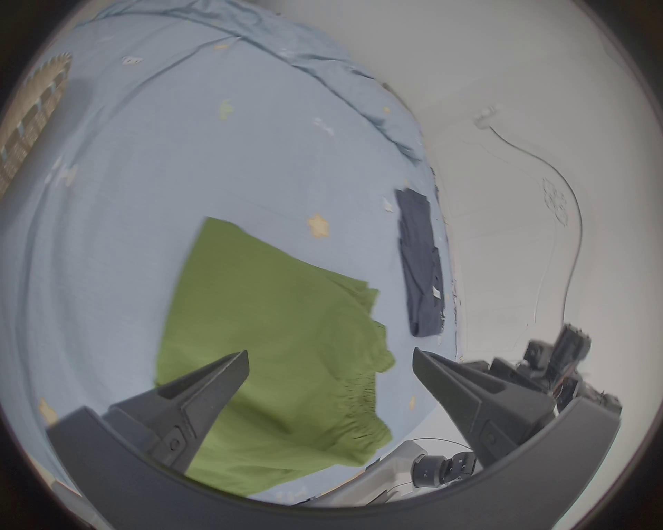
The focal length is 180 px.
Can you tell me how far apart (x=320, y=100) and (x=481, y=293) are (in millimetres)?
887

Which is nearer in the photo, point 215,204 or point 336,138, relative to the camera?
point 215,204

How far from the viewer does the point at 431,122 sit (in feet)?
3.324

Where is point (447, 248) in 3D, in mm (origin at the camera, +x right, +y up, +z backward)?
(520, 76, -720)

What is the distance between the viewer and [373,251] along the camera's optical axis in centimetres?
33.4

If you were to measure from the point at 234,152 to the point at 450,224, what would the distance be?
0.934m

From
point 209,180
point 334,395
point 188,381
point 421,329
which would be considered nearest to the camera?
point 188,381

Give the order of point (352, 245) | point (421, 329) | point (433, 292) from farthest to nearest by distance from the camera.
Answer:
point (433, 292)
point (421, 329)
point (352, 245)

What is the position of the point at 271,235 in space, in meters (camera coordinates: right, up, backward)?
(-0.071, 0.036, -0.206)

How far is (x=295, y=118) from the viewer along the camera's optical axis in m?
0.270

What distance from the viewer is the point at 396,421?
0.965ft

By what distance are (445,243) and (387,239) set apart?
1.679 feet

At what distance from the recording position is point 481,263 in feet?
2.089

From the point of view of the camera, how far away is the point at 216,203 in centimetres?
16.8

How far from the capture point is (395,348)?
0.327 meters

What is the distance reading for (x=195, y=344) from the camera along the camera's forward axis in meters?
0.120

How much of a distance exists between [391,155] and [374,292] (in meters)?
0.483

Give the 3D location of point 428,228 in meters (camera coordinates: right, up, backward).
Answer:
(0.329, 0.127, -0.557)

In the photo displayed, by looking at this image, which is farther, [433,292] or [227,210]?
[433,292]

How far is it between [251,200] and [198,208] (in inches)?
2.47

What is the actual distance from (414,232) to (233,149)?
1.512 ft

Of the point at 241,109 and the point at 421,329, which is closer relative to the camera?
the point at 241,109

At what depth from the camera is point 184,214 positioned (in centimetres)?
14.5
